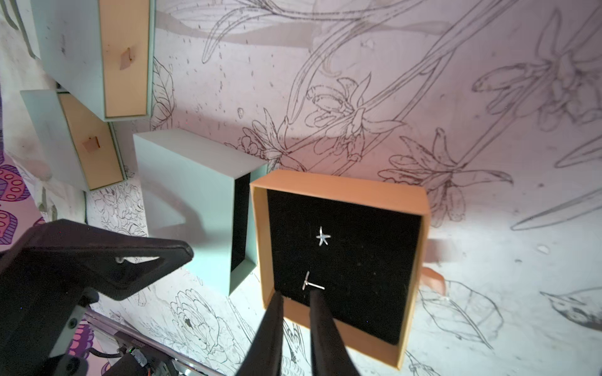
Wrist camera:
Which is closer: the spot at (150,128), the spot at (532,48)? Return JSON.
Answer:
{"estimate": "spot at (532,48)"}
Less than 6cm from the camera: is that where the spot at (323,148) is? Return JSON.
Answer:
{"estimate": false}
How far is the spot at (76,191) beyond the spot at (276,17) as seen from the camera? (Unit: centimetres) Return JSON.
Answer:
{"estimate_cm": 19.3}
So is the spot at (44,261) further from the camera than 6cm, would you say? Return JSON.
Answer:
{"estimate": true}
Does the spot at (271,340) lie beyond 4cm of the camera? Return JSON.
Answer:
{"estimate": true}
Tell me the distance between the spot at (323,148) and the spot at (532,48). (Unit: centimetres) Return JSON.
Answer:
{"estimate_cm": 9.1}
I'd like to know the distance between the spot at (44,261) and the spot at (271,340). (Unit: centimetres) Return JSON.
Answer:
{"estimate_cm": 14.4}
